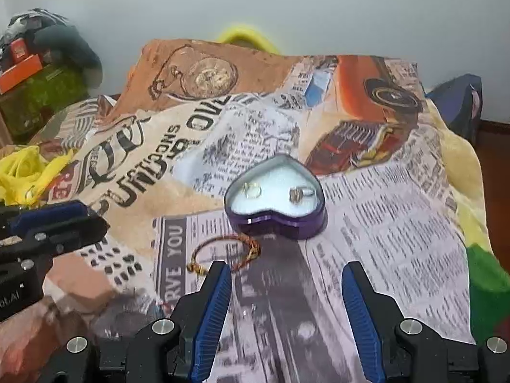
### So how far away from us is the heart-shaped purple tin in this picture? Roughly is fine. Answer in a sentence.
The heart-shaped purple tin appears at a camera distance of 311 mm.

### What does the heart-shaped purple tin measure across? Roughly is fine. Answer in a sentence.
The true width of the heart-shaped purple tin is 102 mm.

